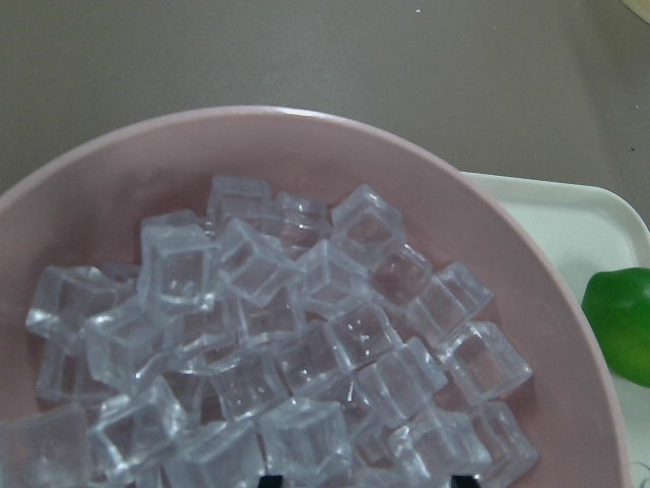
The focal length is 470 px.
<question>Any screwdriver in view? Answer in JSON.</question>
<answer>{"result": false}</answer>
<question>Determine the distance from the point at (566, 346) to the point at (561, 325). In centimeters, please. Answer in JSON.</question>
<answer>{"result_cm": 0.8}</answer>
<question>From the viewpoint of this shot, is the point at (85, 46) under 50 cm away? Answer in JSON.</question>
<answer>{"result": true}</answer>
